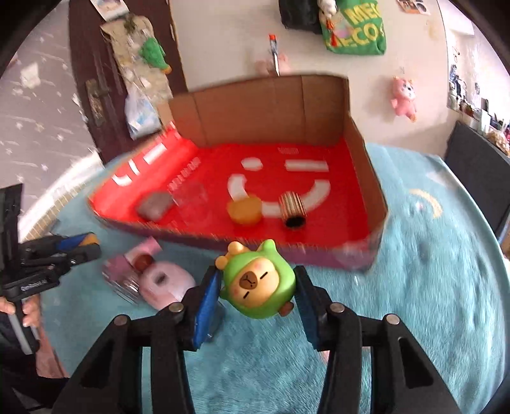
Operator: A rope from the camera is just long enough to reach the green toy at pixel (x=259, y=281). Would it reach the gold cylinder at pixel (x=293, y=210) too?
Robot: no
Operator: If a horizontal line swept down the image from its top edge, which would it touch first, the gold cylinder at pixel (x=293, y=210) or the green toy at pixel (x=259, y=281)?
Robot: the gold cylinder
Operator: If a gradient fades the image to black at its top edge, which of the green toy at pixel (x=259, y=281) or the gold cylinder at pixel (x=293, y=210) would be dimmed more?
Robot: the gold cylinder
